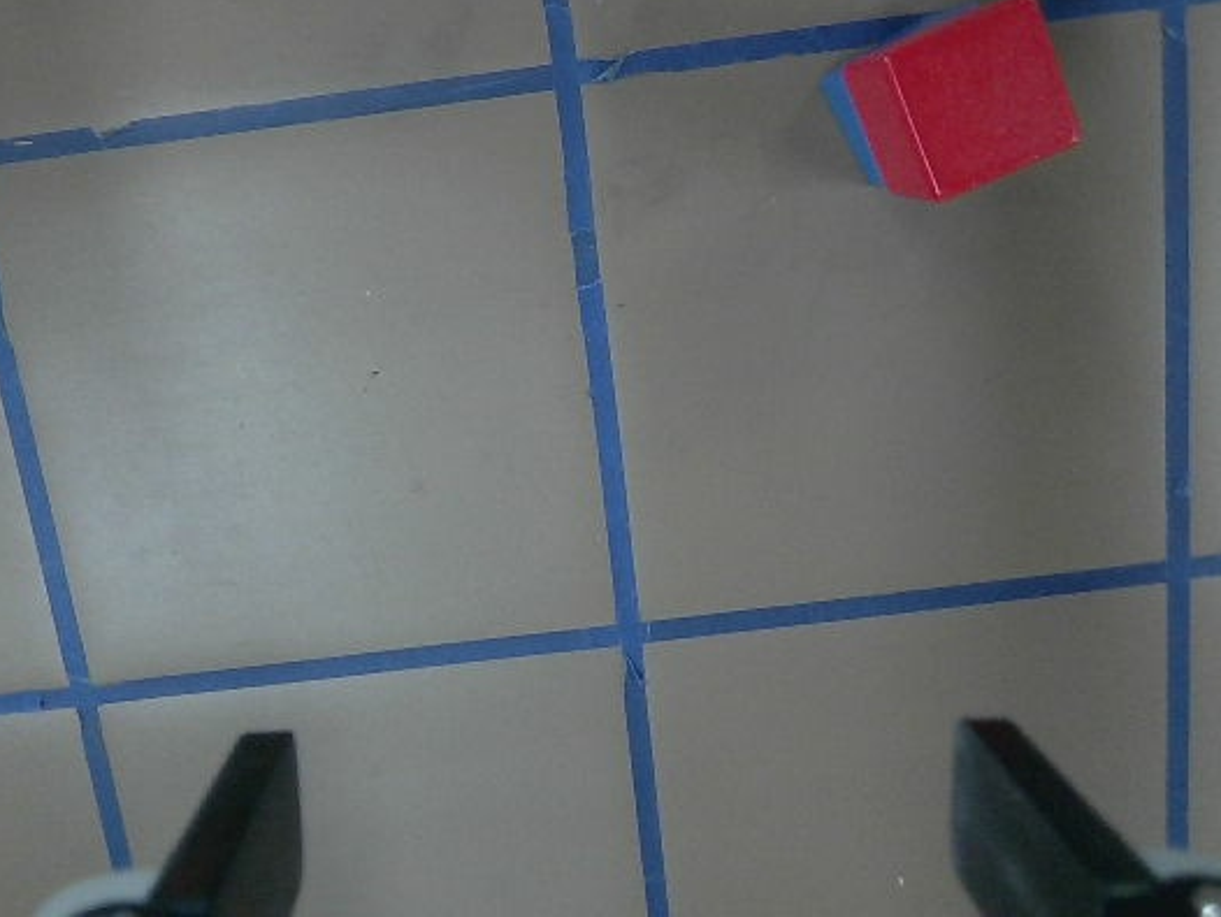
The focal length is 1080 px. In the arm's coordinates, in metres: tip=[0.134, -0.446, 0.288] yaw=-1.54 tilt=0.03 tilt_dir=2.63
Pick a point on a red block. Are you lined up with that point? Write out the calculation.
Red block: at (955, 105)
Spot straight below the gripper: (579, 401)
Gap right in the picture: about 0.117 m
Gap up in the picture: about 0.108 m
Picture right, in the arm's axes = (cos(yaw), sin(yaw)) = (cos(-1.54), sin(-1.54)) = (0.031, -1.000)
Picture up, in the arm's axes = (-sin(yaw), cos(yaw)) = (1.000, 0.031)
Move = gap right * picture right + gap up * picture up = 0.117 * (0.031, -1.000) + 0.108 * (1.000, 0.031) = (0.112, -0.114) m
New position = tip + move = (0.134, -0.446) + (0.112, -0.114) = (0.246, -0.560) m
Distance to move = sqrt(0.112^2 + (-0.114)^2) = 0.160 m
Lined up (within 0.02 m)? 0.160 >= 0.02, so no
